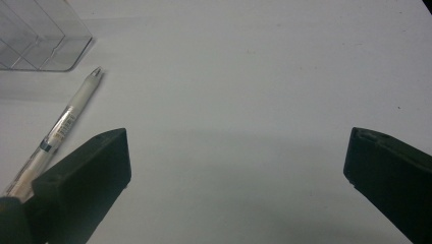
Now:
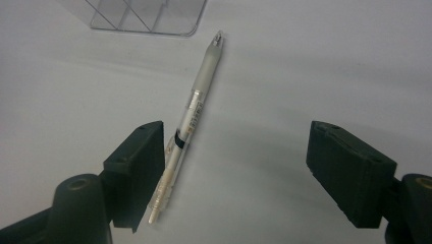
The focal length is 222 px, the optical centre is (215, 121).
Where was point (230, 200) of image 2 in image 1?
hidden
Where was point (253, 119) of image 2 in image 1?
[115, 124]
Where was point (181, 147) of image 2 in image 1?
[47, 151]
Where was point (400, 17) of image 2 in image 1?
[218, 55]
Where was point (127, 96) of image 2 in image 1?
[11, 121]
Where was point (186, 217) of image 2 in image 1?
hidden
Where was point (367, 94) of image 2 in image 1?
[195, 98]
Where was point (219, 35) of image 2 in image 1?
[99, 69]
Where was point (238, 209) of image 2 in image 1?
hidden
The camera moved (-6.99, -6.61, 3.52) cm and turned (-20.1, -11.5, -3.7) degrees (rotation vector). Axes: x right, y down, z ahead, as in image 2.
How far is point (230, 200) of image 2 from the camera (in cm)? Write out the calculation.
Match in image 1: hidden, so can't triangulate
Estimated depth ≈ 14.1 cm
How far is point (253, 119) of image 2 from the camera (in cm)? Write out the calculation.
Match in image 1: (115, 124)
Lens distortion: small
Corrected for the turn = (115, 124) rotated by (20.1, 11.5, 3.7) degrees = (163, 40)
Disparity in x = 163 − 253 = -90 px
Pixels from centre = 163 − 215 = -52 px
Depth = (focal length × move right − pixels from centre × move ahead) / disparity = (222 × (-6.99) − (-52) × 3.52) / (-90) = (-1551.78 − (-183.04)) / (-90) = -1368.74 / (-90) = 15.2 cm
